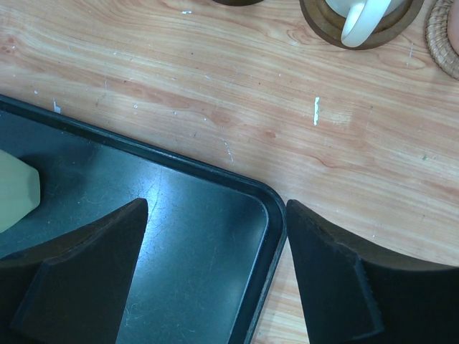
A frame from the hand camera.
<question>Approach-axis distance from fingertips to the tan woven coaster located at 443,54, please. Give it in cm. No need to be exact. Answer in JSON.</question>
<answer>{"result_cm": 16}</answer>
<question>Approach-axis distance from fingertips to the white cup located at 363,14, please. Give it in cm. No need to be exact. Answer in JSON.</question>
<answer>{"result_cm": 12}</answer>
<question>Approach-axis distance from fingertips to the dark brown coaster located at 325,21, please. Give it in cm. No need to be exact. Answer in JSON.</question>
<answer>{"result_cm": 18}</answer>
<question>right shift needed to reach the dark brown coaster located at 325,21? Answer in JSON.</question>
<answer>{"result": true}</answer>
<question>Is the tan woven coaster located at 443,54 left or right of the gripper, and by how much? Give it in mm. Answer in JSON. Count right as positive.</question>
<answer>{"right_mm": 200}</answer>
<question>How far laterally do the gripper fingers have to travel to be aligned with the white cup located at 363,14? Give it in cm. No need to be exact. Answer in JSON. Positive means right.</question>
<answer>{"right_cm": 10}</answer>
